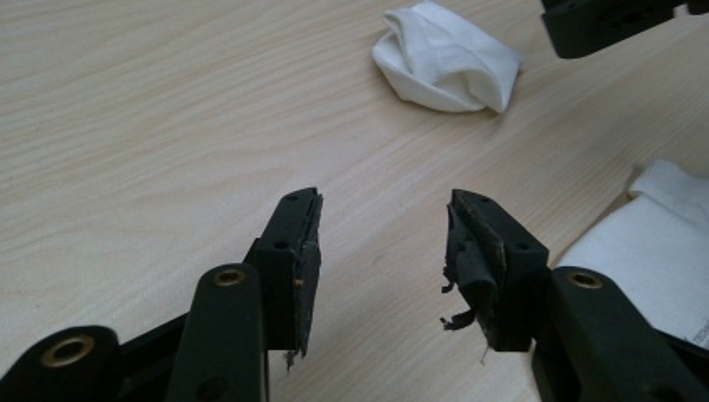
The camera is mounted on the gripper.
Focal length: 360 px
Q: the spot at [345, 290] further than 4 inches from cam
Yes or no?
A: Yes.
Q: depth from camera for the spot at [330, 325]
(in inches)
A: 5.5 inches.
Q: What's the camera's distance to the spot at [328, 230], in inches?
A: 6.3 inches.
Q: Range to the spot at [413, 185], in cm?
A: 18.1 centimeters.
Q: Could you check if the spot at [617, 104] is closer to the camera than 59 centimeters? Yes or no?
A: Yes.
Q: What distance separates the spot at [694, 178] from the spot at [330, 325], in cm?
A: 22.4 centimeters.
